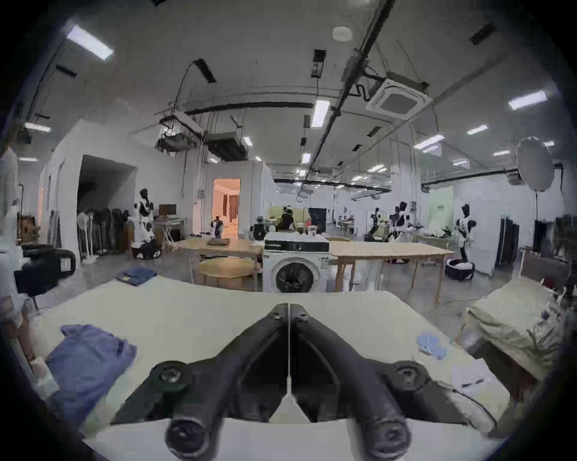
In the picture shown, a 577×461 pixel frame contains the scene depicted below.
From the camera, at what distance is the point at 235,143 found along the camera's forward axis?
485.1cm

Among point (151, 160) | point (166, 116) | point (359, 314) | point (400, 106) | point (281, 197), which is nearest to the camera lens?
point (359, 314)

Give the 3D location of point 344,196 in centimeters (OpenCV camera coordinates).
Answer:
(265.3, -163.8, 770.4)

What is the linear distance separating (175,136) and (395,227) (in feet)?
22.80

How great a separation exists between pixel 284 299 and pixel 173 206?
5.62m

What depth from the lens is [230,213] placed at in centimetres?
653.9

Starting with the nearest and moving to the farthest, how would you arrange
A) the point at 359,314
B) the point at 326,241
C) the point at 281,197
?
the point at 359,314 → the point at 326,241 → the point at 281,197

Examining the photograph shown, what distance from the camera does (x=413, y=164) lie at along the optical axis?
206.19 inches

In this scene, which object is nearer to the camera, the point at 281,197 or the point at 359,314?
the point at 359,314

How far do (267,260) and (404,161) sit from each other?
22.282 ft

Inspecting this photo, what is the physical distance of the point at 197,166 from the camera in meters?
5.44

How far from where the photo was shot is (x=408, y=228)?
3.54m

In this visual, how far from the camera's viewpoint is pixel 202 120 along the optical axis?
16.064 ft

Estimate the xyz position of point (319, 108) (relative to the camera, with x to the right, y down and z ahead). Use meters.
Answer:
(0.659, -2.649, 3.040)

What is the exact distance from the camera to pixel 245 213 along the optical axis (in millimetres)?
6344

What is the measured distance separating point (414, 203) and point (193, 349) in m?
7.37

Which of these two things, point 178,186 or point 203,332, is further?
point 178,186

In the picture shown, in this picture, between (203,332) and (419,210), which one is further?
(419,210)

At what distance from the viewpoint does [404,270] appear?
319.0 cm

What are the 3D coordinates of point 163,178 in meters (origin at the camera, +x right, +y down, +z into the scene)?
(-4.207, -1.758, 4.602)

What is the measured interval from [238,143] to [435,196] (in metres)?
6.50

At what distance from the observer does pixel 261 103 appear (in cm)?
328.5

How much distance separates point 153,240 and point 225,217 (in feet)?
11.94
